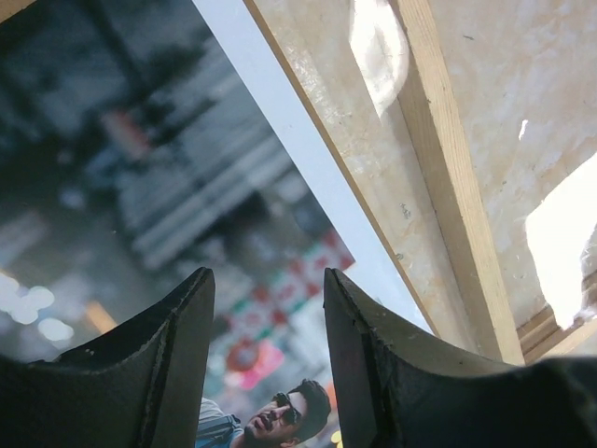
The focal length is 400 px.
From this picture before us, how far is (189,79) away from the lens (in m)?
0.16

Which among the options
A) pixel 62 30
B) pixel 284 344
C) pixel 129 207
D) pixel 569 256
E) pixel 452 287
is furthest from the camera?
pixel 569 256

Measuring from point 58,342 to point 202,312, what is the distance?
0.284 ft

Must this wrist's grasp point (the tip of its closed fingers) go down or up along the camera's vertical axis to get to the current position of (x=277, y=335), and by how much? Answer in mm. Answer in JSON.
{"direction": "down", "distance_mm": 37}

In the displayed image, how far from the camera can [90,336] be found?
16.7cm

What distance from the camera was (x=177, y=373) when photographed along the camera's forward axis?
0.09 metres

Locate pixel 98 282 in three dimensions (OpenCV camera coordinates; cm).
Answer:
(-8.4, 2.4, 16.2)

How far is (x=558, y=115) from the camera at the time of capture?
0.802 ft

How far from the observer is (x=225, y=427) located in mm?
207

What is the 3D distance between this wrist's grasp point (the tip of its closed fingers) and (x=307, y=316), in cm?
6.8

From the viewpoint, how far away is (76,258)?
15.6 centimetres

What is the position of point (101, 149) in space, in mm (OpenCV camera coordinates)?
(-76, -29, 149)

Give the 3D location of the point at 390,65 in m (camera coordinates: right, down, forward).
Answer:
(0.043, -0.075, 0.193)

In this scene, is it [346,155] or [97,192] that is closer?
[97,192]

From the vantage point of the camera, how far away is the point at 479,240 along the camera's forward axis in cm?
24.4

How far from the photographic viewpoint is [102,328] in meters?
0.17

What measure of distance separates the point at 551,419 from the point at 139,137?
0.15 metres

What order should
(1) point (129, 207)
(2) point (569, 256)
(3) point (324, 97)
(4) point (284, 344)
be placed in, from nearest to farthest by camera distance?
(1) point (129, 207)
(3) point (324, 97)
(4) point (284, 344)
(2) point (569, 256)

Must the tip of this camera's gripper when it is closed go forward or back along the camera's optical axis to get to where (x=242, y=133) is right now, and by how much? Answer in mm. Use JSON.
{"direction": "forward", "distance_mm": 21}

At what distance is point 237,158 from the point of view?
17.1 centimetres

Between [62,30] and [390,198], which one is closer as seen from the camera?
[62,30]

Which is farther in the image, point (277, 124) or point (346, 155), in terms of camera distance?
point (346, 155)

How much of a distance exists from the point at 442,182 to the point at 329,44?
9.6 cm

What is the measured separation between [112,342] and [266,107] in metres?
0.12

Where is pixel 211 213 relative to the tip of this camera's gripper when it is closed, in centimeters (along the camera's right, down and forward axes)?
(-2.7, -2.4, 2.5)

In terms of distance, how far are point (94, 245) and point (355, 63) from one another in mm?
140

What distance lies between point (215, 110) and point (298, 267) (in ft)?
0.27
